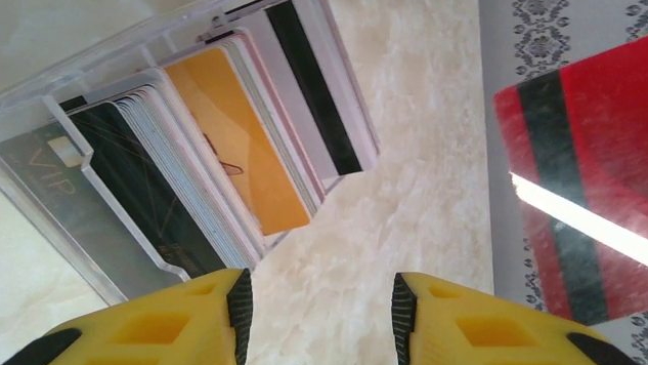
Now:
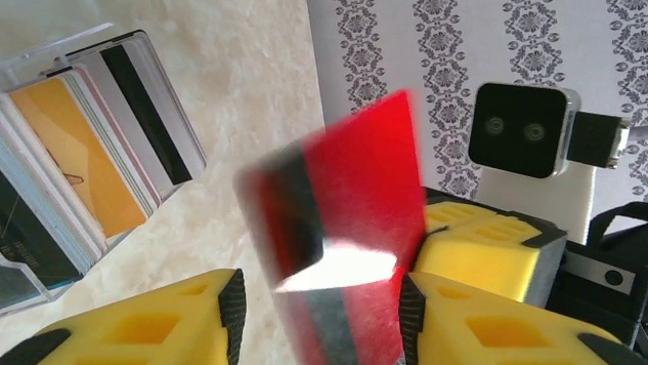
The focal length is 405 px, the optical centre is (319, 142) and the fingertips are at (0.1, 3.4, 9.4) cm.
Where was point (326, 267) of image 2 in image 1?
out of view
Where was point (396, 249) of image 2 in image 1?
out of view
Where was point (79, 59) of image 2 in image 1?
[241, 20]
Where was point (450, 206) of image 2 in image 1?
out of view
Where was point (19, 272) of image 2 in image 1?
[177, 277]
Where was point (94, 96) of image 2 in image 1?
[258, 69]
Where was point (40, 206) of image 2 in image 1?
[198, 208]
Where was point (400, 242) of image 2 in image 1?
out of view
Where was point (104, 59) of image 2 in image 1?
[270, 19]
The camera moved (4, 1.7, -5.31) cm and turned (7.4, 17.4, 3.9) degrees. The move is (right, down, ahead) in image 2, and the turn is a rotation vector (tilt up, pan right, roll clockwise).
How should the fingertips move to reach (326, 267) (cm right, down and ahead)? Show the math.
In image 1: out of view, so can't triangulate
Estimated depth ~ 9.4 cm
Right of the camera = (x - centre x) * depth / focal length = (326 - 319) * 9.4 / 405 = 0.2 cm
Down from the camera = (y - centre y) * depth / focal length = (267 - 142) * 9.4 / 405 = 2.9 cm
Offset = (right, down, depth) - fingertips = (0.2, 2.9, 9.4) - (0.1, 3.4, 9.4) = (0.1, -0.5, 0.0) cm
Would closing now pinch that exact spot? yes
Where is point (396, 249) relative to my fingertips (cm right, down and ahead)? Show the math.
In image 1: out of view, so can't triangulate
Estimated depth ~ 11.3 cm
Right of the camera = (x - centre x) * depth / focal length = (396 - 319) * 11.3 / 405 = 2.1 cm
Down from the camera = (y - centre y) * depth / focal length = (249 - 142) * 11.3 / 405 = 3.0 cm
Offset = (right, down, depth) - fingertips = (2.1, 3.0, 11.3) - (0.1, 3.4, 9.4) = (2.0, -0.4, 1.9) cm
Would closing now pinch that exact spot? no
